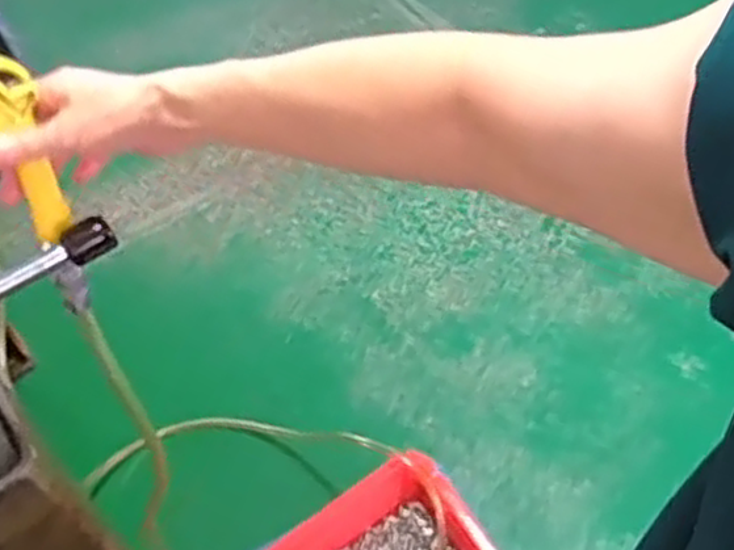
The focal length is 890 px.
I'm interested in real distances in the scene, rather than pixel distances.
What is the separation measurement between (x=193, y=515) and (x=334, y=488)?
21.0 cm

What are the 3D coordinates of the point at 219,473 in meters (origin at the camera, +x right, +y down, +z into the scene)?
(-0.225, 0.304, 1.454)

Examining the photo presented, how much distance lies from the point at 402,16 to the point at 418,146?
1910mm

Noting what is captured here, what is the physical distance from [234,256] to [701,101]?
5.353 feet

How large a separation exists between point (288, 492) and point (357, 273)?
464 mm

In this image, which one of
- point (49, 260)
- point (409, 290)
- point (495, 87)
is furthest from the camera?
point (409, 290)

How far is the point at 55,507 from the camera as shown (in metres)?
0.783

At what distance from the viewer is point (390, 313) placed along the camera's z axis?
166.7cm

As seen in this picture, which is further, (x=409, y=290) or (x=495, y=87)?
(x=409, y=290)

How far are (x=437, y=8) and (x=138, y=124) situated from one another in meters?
1.820

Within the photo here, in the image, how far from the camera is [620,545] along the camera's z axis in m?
1.311

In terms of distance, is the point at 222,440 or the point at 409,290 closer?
the point at 222,440

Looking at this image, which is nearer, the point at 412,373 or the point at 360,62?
the point at 360,62

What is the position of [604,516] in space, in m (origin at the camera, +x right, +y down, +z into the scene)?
(0.355, 0.356, 1.348)

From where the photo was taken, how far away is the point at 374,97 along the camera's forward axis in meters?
0.420

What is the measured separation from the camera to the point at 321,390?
5.090ft

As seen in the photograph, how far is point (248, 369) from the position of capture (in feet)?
5.118

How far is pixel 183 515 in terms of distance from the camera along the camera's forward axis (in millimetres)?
1386

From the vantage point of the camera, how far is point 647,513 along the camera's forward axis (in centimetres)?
137.7

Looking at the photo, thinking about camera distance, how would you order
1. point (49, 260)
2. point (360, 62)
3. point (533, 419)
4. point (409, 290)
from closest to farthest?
point (360, 62) → point (49, 260) → point (533, 419) → point (409, 290)

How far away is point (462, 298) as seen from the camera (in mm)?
1666

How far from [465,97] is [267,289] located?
131.6 cm

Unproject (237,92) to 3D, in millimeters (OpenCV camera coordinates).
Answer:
(-68, -97, 471)
